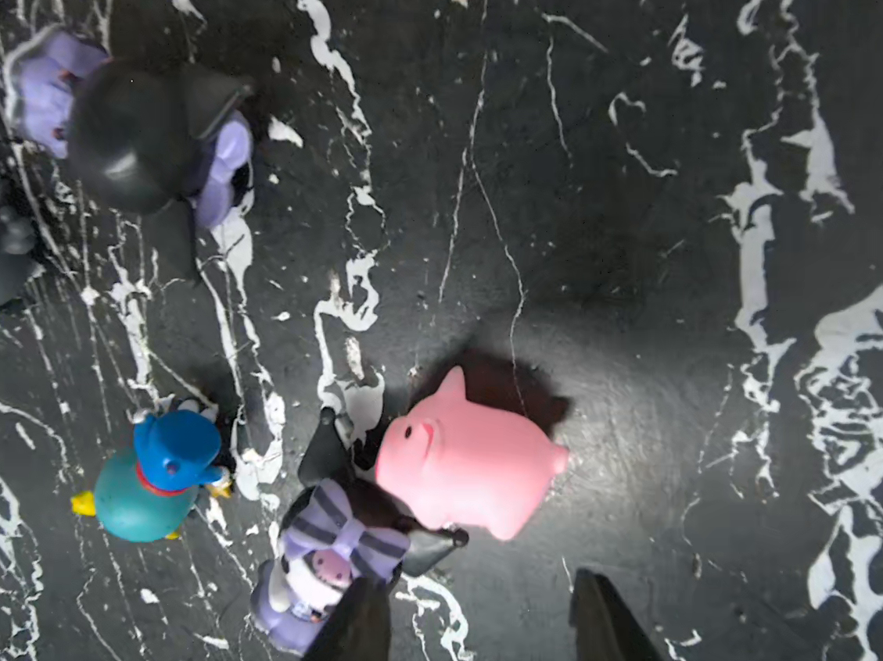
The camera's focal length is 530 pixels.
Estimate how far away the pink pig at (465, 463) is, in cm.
12.9
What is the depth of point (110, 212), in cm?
16.7
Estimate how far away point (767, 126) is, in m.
0.12
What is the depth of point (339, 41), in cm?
14.0
